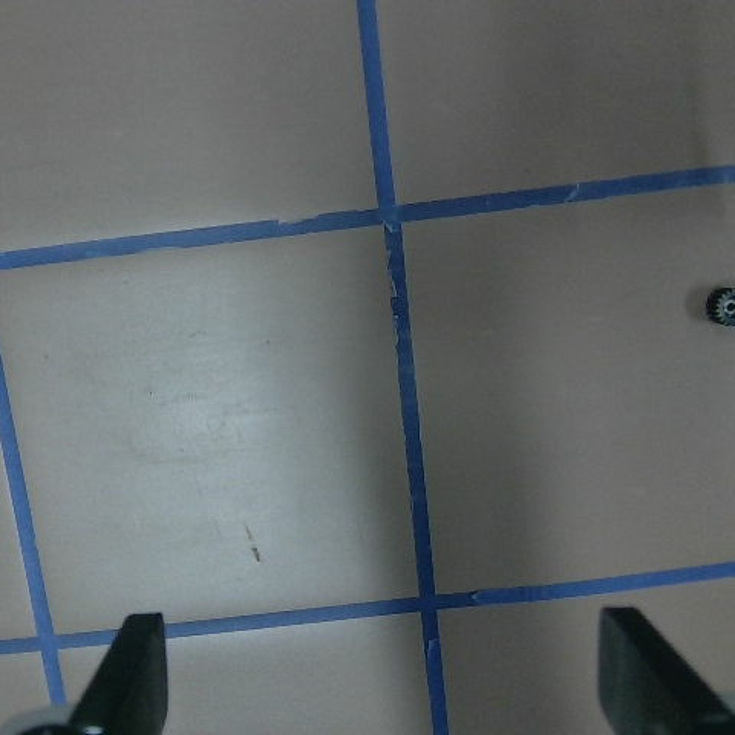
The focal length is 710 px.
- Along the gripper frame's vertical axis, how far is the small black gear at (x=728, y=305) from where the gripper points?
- The gripper should go 6.6 cm up.
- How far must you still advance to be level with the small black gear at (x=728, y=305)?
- Close to 25.6 cm.
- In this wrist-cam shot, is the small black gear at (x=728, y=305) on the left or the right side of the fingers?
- I'm going with right.
